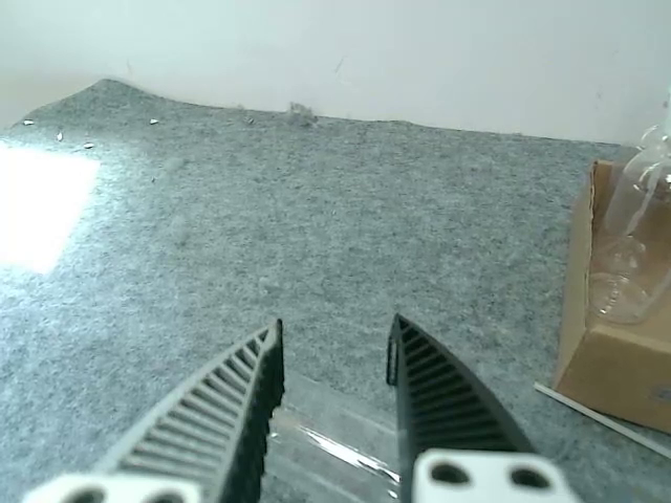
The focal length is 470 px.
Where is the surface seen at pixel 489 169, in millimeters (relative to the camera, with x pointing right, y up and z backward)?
(155, 87, -473)

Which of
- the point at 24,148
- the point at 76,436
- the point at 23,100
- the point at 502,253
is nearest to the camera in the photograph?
the point at 76,436

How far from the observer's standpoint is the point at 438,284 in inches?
13.90

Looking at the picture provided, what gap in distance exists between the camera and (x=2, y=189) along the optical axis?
1.534ft

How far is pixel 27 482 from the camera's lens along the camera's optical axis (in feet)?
0.822

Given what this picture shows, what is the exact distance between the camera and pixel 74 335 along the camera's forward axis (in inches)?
12.94

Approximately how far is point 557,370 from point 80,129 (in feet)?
1.819

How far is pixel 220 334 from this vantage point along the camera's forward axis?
0.320m

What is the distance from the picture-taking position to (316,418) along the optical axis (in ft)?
0.844

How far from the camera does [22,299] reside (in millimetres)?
359

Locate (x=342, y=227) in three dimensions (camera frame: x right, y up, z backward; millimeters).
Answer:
(7, 24, -404)

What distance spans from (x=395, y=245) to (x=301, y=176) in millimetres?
134

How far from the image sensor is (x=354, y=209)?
16.71 inches

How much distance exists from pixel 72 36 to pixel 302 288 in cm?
56.2

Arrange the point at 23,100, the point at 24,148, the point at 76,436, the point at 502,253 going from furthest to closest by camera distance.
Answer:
the point at 23,100 > the point at 24,148 > the point at 502,253 > the point at 76,436

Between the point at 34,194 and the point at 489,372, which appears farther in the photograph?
the point at 34,194

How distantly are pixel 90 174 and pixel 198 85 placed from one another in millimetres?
233

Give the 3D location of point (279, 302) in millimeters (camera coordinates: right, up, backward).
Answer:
(-40, -34, -341)

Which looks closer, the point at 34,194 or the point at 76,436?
the point at 76,436

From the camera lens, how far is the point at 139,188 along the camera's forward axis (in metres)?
0.460

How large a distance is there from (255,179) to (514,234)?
24.5cm

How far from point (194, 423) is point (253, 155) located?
1.441 feet

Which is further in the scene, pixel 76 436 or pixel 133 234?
pixel 133 234
